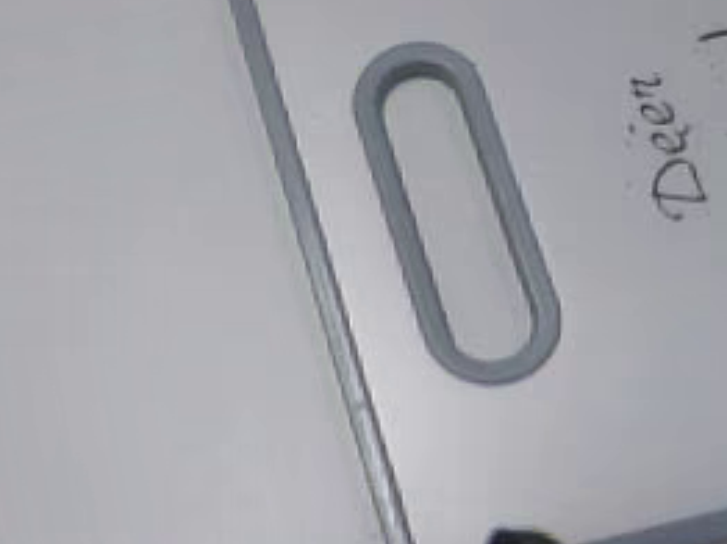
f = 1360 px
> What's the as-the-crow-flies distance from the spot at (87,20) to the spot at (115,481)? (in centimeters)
About 15.4 cm.
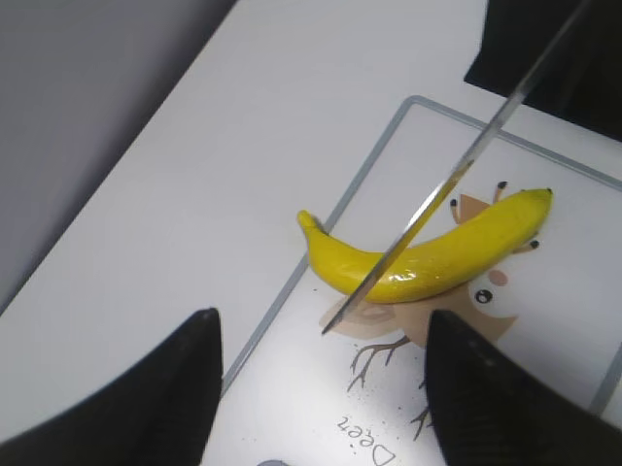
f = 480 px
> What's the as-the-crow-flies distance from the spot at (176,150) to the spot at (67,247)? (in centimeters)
About 13.0 cm.
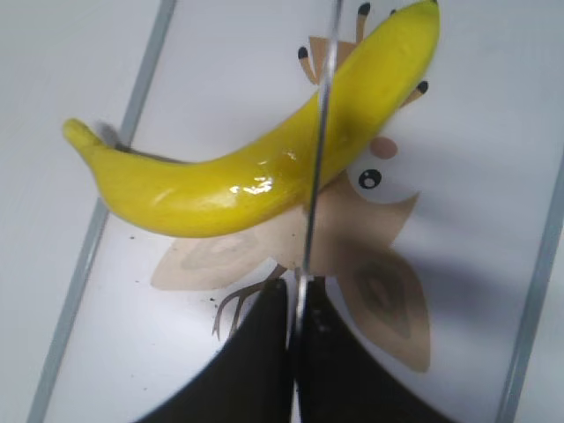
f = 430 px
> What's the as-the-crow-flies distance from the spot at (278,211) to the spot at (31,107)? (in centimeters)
About 14.6 cm.
